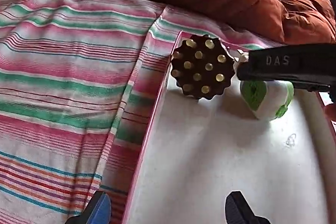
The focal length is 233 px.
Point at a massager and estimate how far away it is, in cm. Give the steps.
Location: (203, 67)
Edges: (181, 41), (221, 94)
Size in the image = sqrt((221 - 181)^2 + (94 - 41)^2) = 66 px
True size: about 6.5 cm
Distance = focal length * true size / size in the image = 233 * 6.5 / 66 = 22.9 cm
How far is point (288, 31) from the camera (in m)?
0.37
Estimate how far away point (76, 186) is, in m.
0.16
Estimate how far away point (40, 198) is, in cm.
15.1
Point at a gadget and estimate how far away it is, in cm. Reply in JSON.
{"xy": [267, 99], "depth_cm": 20.5}
